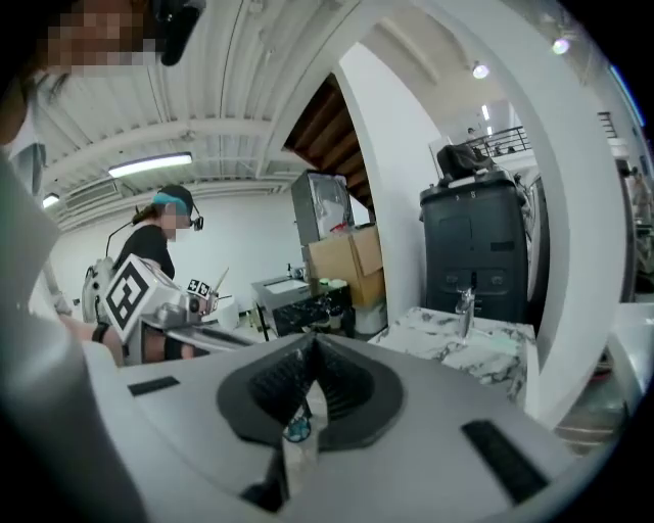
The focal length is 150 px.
Prompt: distance from camera to the point at (254, 243)?
A. 2.93 m
B. 0.52 m
C. 1.65 m
D. 0.93 m
Response: A. 2.93 m

Prompt: Range to the point at (236, 189)?
A. 0.54 m
B. 2.61 m
C. 1.19 m
Response: B. 2.61 m

Prompt: Camera-wise, the point at (311, 314) or the point at (448, 358), which is closer?
A. the point at (311, 314)
B. the point at (448, 358)
Response: B. the point at (448, 358)

Prompt: dist the point at (233, 210) to the point at (391, 341)?
A. 1.64 m
B. 0.82 m
C. 3.26 m
Response: C. 3.26 m

